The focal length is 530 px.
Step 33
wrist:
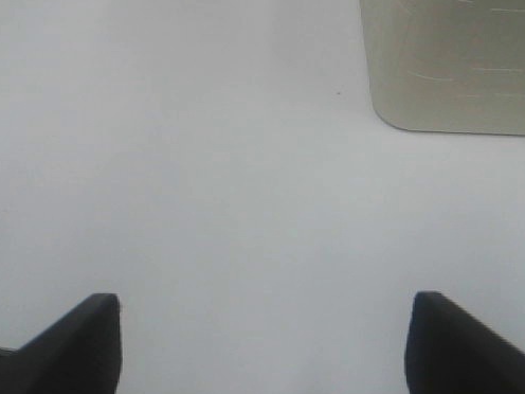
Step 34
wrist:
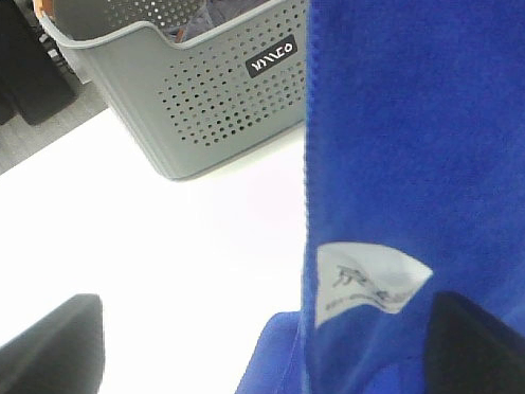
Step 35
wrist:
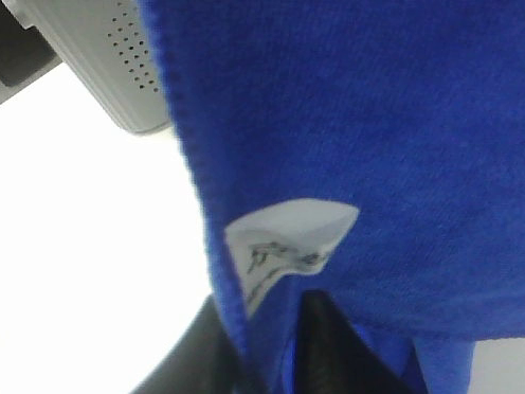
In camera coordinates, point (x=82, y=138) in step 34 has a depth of 27 inches.
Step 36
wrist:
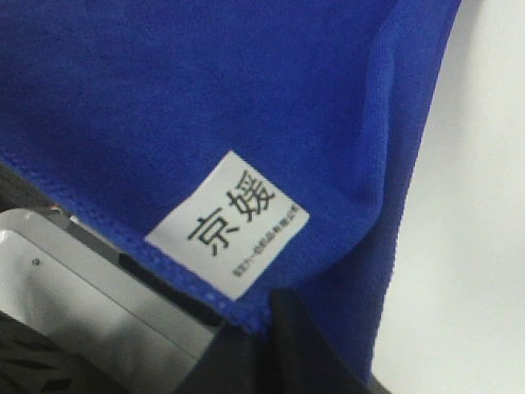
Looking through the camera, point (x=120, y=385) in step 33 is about 12 inches away.
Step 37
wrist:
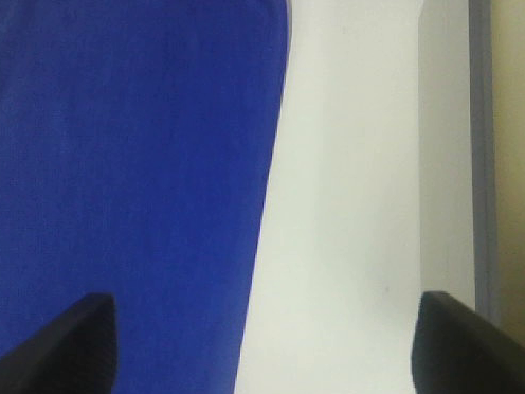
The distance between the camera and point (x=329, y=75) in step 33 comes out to 18 inches.
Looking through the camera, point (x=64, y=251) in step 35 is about 19 inches away.
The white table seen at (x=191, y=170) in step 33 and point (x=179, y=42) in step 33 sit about 5 inches from each other.
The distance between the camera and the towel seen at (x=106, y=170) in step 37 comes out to 19 inches.
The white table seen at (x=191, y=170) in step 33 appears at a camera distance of 16 inches.
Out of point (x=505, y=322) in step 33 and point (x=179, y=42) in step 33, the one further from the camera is point (x=179, y=42) in step 33.
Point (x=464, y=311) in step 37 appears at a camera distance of 4 inches.
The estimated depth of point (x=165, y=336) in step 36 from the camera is 19 inches.
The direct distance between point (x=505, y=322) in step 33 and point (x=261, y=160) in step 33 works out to 8 inches.
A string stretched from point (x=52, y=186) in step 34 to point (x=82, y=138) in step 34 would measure 3 inches.
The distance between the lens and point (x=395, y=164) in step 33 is 16 inches.
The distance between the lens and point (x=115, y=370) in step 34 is 18 inches.
